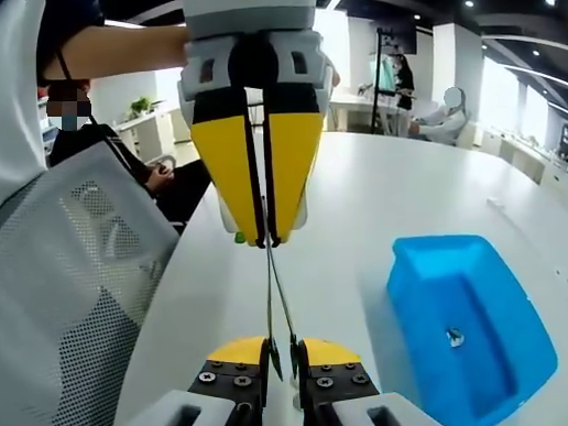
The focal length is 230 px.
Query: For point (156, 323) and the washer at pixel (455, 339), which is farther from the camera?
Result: point (156, 323)
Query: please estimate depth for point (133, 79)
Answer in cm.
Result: about 296.2 centimetres
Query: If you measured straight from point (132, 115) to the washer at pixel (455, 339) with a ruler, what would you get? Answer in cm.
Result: about 397.0 centimetres
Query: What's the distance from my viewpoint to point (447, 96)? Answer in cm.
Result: about 165.1 centimetres
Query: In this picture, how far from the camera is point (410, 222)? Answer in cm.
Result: about 29.3 centimetres
